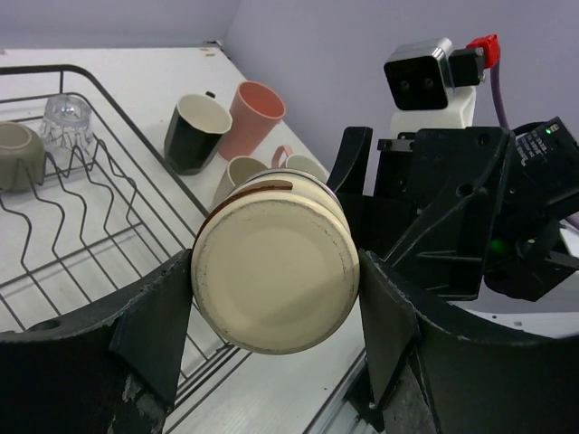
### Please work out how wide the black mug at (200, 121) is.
0.073 m.

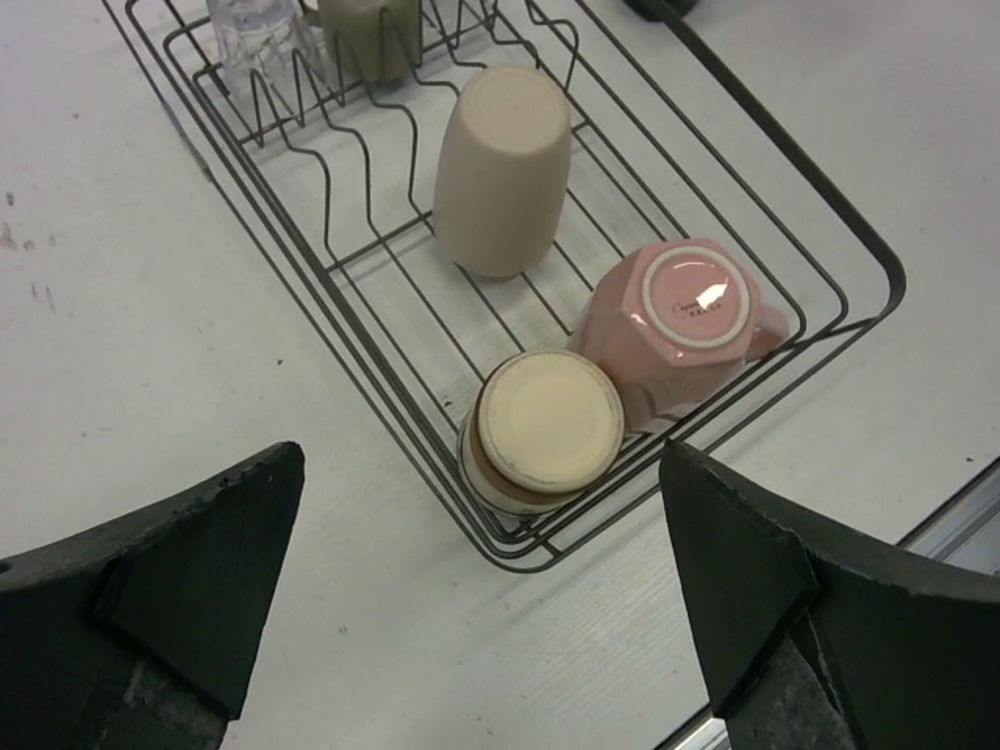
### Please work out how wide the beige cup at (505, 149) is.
0.066 m.

